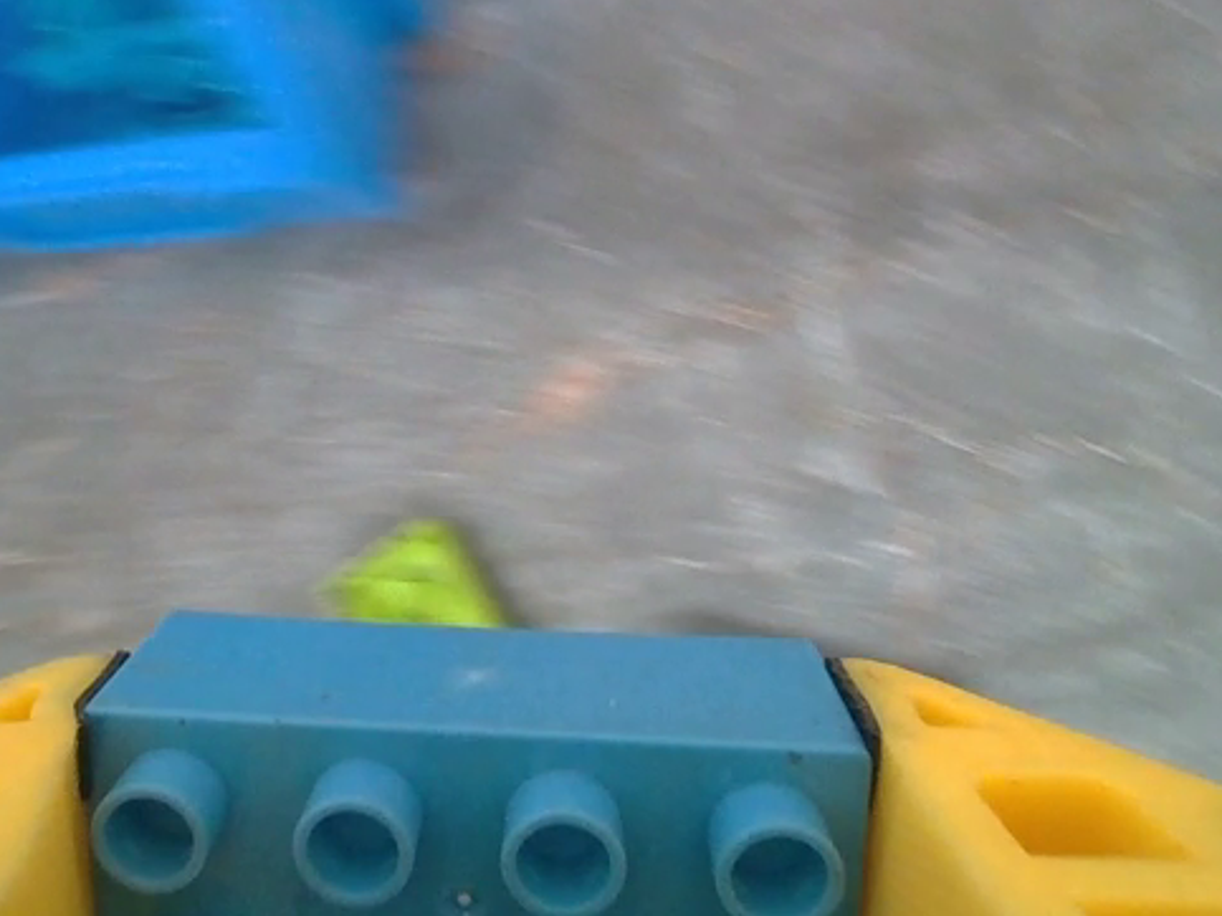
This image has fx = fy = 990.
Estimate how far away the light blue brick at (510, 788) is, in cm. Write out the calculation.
Actual size ≈ 5.5 cm
Edges: (92, 788), (869, 788)
Size in the image = 869 - 92 = 777 px
Depth = focal length · actual size / size in the image = 990 · 5.5 / 777 = 7.0 cm
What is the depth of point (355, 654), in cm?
8.2
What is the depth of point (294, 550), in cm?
26.4
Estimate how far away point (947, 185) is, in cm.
22.4
